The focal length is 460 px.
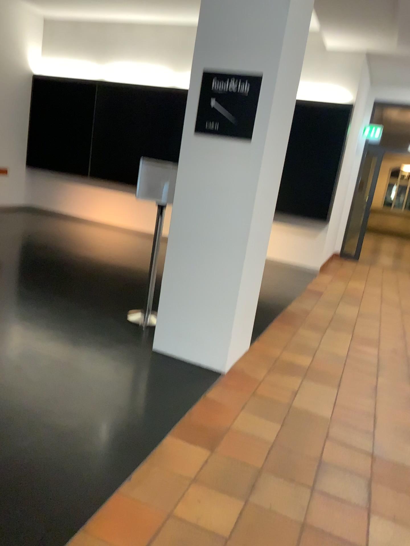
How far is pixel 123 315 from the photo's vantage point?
12.5 feet

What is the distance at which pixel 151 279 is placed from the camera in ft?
12.9

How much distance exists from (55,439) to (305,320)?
9.35 ft

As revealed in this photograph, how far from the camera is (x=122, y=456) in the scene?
2.06 m

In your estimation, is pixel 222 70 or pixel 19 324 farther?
pixel 19 324

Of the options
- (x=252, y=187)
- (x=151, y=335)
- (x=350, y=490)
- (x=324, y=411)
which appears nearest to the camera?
(x=350, y=490)

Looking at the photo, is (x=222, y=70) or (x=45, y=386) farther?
(x=222, y=70)

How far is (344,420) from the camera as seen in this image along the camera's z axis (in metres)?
2.67

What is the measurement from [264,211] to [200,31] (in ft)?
3.99

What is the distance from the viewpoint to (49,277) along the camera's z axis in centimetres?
443

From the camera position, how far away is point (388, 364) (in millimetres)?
3604

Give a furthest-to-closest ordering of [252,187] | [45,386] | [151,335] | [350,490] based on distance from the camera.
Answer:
[151,335]
[252,187]
[45,386]
[350,490]

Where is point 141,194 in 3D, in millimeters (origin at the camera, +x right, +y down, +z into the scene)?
(-537, -619, 3861)

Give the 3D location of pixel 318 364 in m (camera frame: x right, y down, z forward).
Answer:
(0.86, 0.73, 3.42)

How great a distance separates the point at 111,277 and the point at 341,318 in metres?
2.41

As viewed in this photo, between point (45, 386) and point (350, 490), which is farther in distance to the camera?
point (45, 386)

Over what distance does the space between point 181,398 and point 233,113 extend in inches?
70.6

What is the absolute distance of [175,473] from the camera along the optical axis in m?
2.01

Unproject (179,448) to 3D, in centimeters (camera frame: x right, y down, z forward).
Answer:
(-12, 87, 219)

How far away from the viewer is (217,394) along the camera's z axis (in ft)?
9.00

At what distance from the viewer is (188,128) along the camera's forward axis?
3027 mm

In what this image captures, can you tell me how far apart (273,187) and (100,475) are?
2180mm

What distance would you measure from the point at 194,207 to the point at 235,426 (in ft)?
4.75
